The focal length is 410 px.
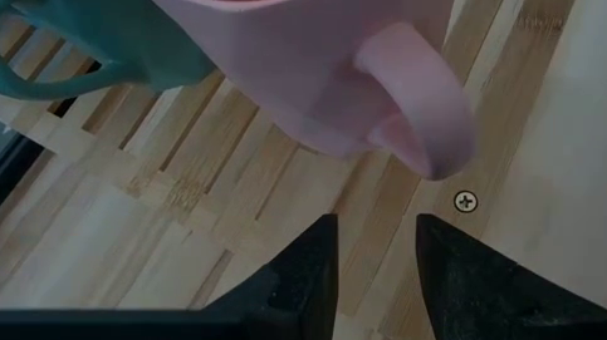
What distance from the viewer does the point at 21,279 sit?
15.07 inches

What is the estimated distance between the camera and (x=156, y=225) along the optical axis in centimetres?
36.7

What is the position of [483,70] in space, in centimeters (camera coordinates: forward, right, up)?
(34.1, 15.8, 8.7)

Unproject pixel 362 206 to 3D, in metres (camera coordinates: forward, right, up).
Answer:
(0.327, 0.048, -0.029)

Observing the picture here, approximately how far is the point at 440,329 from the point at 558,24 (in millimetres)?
364

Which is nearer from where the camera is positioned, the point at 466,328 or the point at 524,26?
the point at 466,328

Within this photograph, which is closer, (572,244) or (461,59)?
(572,244)

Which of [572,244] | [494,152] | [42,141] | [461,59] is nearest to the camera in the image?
[572,244]

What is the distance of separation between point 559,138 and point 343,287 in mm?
209

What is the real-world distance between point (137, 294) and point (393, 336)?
0.210 metres

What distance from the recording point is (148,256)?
358 millimetres

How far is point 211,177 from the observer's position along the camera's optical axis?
14.53 inches

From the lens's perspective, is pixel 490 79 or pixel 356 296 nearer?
pixel 356 296

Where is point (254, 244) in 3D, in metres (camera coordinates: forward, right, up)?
(0.338, -0.039, -0.060)

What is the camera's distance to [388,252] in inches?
12.15

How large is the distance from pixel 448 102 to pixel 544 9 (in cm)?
35.6

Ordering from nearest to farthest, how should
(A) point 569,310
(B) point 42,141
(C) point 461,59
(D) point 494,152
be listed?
(A) point 569,310, (D) point 494,152, (C) point 461,59, (B) point 42,141

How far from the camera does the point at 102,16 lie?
0.152m

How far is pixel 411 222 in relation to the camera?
0.312 metres

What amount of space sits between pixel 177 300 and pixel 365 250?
0.156 m

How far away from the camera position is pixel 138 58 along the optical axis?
0.178 metres

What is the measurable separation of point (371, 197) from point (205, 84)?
20.1 centimetres

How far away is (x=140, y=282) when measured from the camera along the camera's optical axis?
1.154ft
